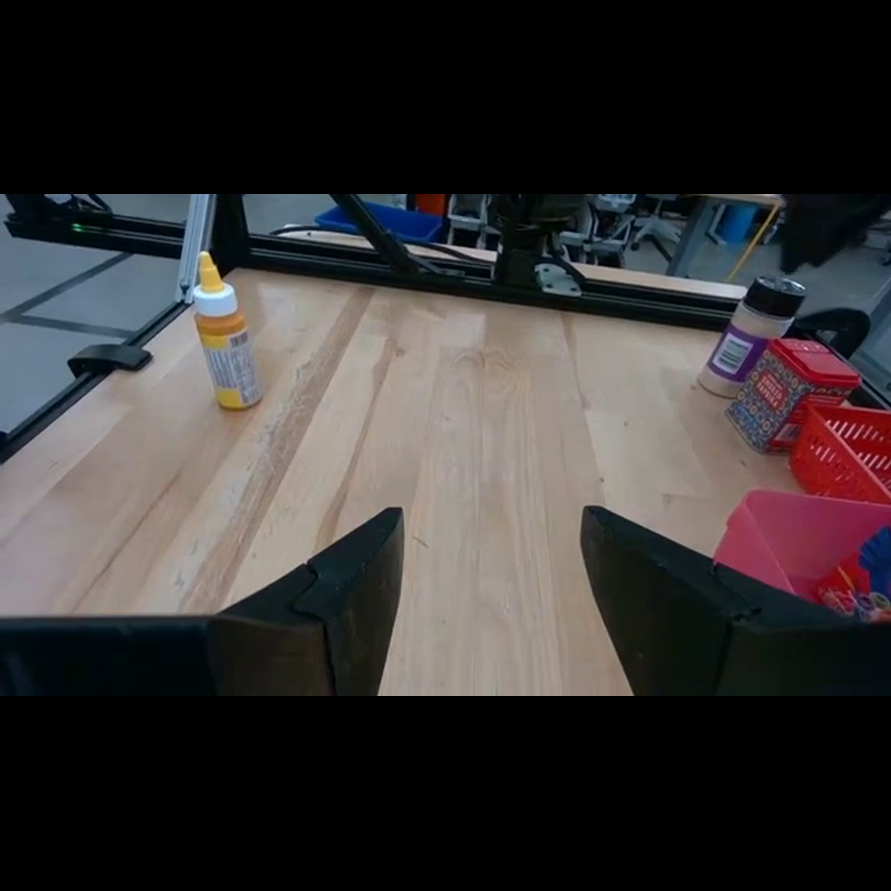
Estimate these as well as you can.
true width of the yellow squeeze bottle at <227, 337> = 1.3 inches
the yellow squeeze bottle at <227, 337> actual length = 4.6 inches
